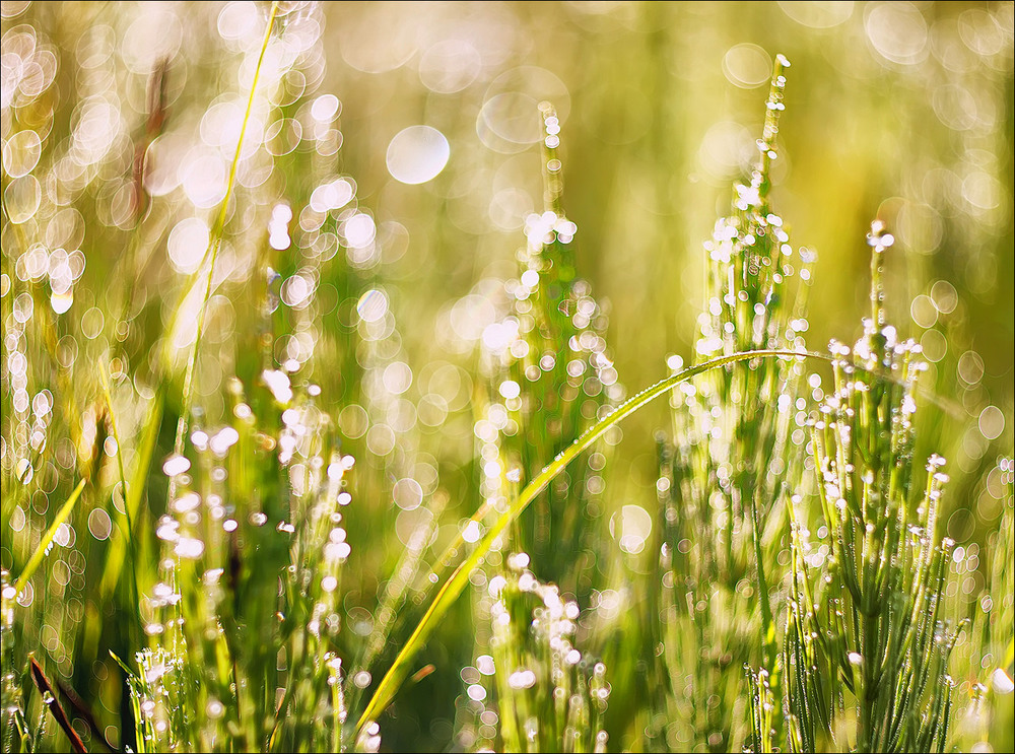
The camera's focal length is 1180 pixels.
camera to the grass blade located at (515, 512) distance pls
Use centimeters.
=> Roughly 35.6 centimeters
